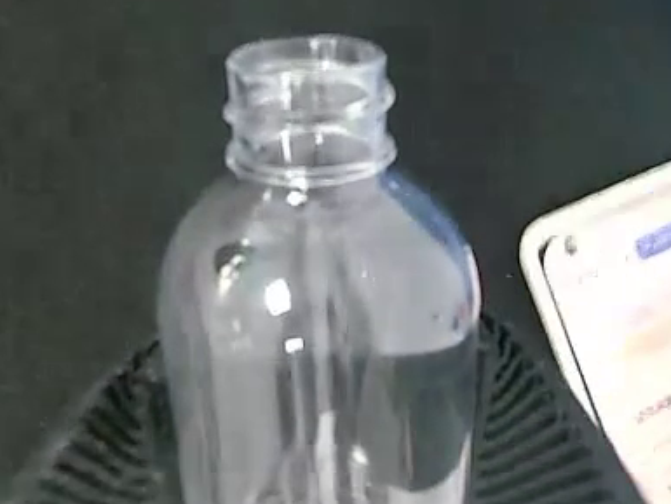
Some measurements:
How far into the scene is the point at (509, 238), counting from the camera?
(A) 120 millimeters (B) 229 millimeters
B
How far into the scene is the point at (58, 32), counting from the camera?
(A) 104 millimeters (B) 201 millimeters
B
How far into the scene is the point at (542, 450), counting from the camera?
(A) 42 millimeters (B) 28 millimeters (C) 100 millimeters (D) 65 millimeters
C
How far into the scene is the point at (483, 74), counting from the camera?
(A) 229 millimeters (B) 359 millimeters
A
How far into the scene is the point at (497, 304), counting from the camera?
(A) 228 millimeters (B) 155 millimeters (C) 496 millimeters (D) 336 millimeters
A
